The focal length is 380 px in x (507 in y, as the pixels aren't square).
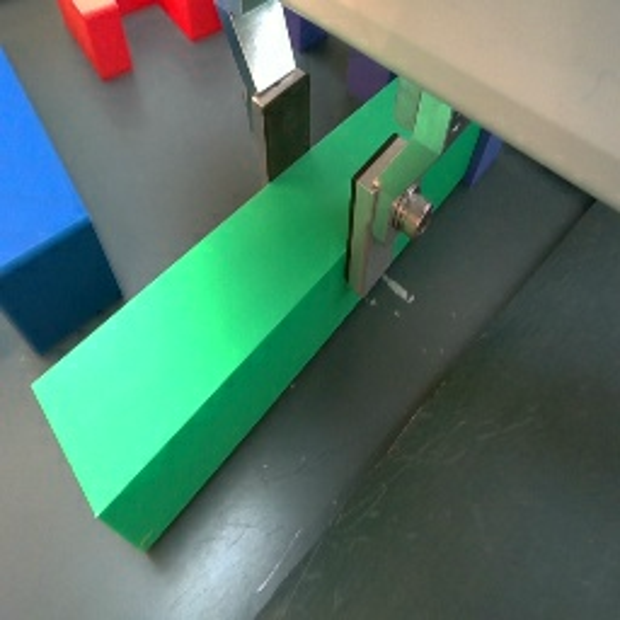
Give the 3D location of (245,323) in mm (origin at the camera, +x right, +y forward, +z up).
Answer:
(-19, 124, -3)

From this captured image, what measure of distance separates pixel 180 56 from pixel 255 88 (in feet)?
0.448

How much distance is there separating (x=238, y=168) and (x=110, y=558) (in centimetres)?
14.8

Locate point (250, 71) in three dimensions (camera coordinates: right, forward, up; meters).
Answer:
(-0.020, 0.141, 0.067)

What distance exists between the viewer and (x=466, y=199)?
20.4 centimetres

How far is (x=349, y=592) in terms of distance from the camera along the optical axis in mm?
101

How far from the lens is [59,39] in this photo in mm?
251

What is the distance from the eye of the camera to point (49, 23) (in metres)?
0.259

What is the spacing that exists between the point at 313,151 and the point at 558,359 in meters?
0.110

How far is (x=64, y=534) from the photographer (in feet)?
0.412

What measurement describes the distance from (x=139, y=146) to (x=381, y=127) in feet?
0.437

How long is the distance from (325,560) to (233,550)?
0.109 ft

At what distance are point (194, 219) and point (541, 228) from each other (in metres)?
0.180

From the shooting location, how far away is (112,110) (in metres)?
0.222

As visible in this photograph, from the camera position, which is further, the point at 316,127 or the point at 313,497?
the point at 316,127

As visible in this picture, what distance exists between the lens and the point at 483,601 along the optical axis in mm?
85

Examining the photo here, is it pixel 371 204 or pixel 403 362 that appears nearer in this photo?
pixel 371 204

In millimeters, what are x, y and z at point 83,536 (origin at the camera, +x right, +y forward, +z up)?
(-74, 125, -57)

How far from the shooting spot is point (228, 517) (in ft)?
0.428

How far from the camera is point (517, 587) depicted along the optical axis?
0.083 meters

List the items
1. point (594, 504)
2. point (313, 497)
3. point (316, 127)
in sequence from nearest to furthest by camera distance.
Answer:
1. point (594, 504)
2. point (313, 497)
3. point (316, 127)

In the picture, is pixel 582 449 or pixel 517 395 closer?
pixel 582 449

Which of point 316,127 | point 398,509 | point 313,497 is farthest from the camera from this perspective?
point 316,127
